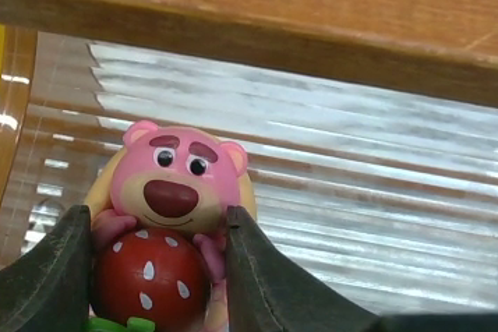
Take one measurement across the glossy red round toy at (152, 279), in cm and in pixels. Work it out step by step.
Real span ≈ 2.2 cm
Edge pixels: (141, 317), (168, 230)
Span in the image = sqrt((168 - 141)^2 + (317 - 230)^2) = 91 px
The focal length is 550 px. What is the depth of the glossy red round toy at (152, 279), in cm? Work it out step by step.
Distance = focal length * real span / span in the image = 550 * 2.2 / 91 = 13.3 cm
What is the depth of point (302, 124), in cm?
38.1
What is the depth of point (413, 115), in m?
0.392
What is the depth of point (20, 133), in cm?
17.7
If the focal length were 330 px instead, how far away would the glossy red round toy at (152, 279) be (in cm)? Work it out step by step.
Distance = focal length * real span / span in the image = 330 * 2.2 / 91 = 8.0 cm
